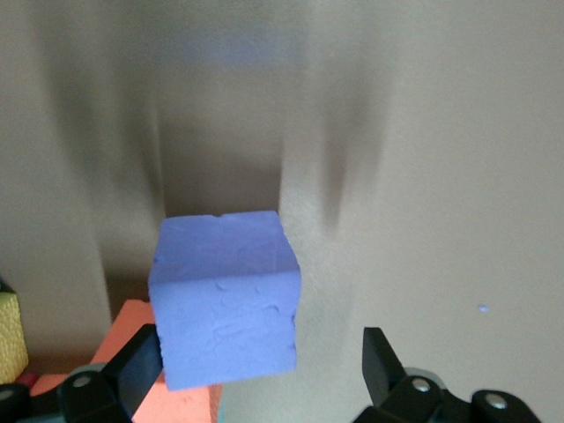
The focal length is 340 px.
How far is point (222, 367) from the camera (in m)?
0.141
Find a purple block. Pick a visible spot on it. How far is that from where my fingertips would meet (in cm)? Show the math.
Where the fingertips would meet: pixel (263, 344), depth ≈ 16.4 cm
Purple block: pixel (226, 281), depth ≈ 12.7 cm
Ahead = object depth − fingertip depth = 12.7 − 16.4 = -3.7 cm
Right of the fingertips ≈ -1.1 cm
Down from the fingertips ≈ -3.8 cm
Straight-line distance = √(ahead² + right² + down²) = √((-3.7)² + (-1.1)² + (-3.8)²) = 5.4 cm
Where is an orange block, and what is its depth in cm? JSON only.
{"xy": [190, 405], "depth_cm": 16.8}
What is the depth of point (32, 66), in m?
0.154
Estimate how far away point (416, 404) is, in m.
0.096
